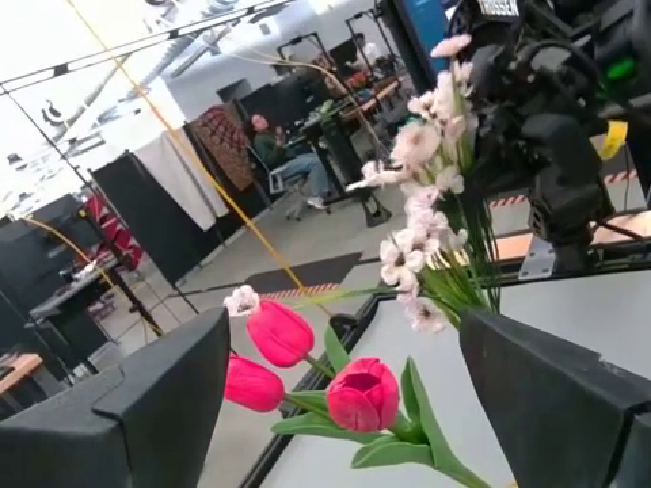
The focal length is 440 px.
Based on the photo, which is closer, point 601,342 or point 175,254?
point 601,342

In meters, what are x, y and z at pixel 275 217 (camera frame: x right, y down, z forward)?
(-0.681, -0.362, 6.015)

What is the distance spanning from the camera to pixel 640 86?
324 mm

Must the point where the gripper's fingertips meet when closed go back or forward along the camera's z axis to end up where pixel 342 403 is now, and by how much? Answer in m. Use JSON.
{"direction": "forward", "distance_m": 0.097}

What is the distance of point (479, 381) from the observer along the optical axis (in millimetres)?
95

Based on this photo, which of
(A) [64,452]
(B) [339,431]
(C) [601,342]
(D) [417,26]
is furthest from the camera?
(D) [417,26]

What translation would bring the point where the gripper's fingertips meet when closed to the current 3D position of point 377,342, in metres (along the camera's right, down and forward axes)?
(0.084, 0.155, 0.674)

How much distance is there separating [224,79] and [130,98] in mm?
1065

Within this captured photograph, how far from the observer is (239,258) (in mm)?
5319

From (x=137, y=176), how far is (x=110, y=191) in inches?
14.25

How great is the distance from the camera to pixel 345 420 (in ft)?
0.703

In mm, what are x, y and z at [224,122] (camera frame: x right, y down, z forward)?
(-1175, -1407, 5078)

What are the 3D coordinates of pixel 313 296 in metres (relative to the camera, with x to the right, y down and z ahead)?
(-0.091, 0.397, 3.352)

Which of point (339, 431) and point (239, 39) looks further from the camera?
point (239, 39)

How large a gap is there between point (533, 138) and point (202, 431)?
0.332 metres

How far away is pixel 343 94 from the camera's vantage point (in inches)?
182.11

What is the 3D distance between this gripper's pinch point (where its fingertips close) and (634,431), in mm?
63

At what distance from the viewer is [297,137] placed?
4716 millimetres

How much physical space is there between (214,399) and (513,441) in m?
0.056

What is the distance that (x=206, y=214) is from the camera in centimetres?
540.0

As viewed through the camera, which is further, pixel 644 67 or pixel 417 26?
pixel 417 26

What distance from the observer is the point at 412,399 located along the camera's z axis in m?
0.248

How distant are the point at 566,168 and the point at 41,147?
16.084 feet

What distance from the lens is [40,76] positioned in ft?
12.725

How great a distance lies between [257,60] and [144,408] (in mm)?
5517

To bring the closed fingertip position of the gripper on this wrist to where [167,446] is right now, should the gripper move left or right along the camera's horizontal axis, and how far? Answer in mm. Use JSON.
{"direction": "left", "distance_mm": 28}

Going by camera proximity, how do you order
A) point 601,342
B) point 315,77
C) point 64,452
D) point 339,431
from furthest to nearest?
point 315,77 > point 601,342 > point 339,431 > point 64,452
